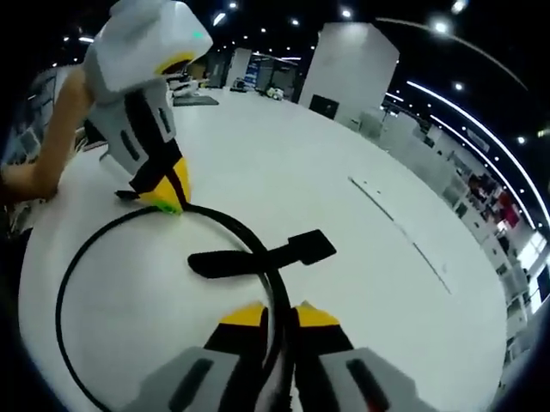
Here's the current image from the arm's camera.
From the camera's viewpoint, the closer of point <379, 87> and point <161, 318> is point <161, 318>.
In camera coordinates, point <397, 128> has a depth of 1.659 m.
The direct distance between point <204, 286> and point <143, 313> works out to 0.055 m.
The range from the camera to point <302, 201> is 0.238 m.
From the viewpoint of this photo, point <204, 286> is 0.125 m away.
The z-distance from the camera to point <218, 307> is 0.116 m.
